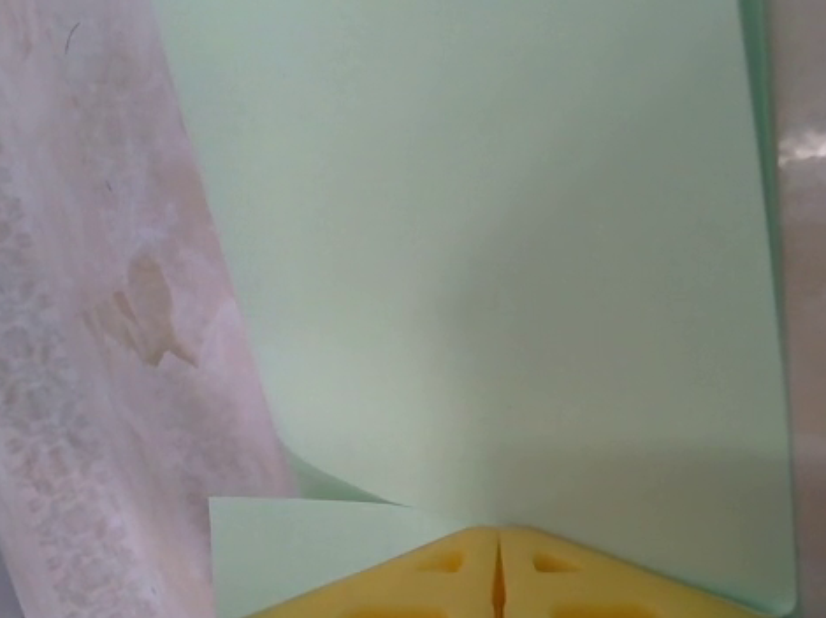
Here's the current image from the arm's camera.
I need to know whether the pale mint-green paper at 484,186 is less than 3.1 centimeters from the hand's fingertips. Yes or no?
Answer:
No.
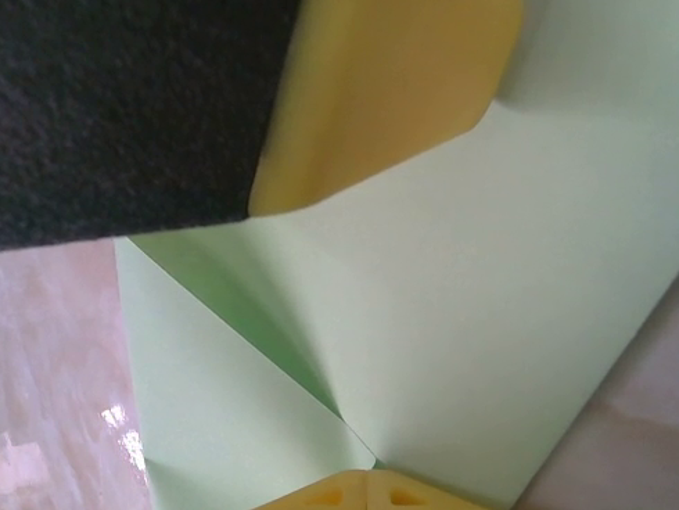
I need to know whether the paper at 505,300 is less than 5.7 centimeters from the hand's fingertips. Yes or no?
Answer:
Yes.
